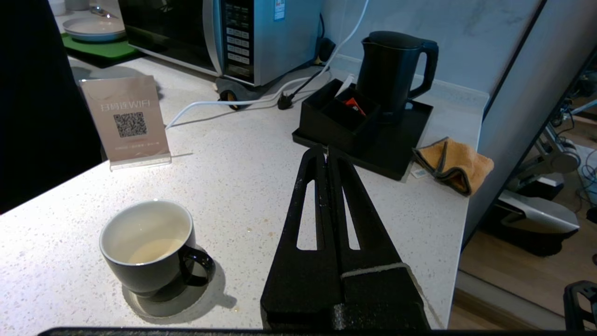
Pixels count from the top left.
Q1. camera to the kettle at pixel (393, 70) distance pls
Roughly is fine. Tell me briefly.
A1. Around 651 millimetres.

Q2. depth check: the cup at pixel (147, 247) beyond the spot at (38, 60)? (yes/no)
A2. No

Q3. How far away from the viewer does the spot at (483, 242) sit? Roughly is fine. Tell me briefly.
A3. Depth: 1561 millimetres.

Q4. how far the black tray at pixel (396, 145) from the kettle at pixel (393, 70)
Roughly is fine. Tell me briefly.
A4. ~161 millimetres

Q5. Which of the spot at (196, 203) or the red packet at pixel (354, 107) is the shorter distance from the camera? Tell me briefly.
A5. The spot at (196, 203), by the look of it.

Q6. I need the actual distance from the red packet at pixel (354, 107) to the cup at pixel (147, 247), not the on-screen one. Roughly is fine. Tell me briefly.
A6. Roughly 503 millimetres in a straight line.

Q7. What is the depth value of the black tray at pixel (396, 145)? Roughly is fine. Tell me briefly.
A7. Depth: 665 millimetres.

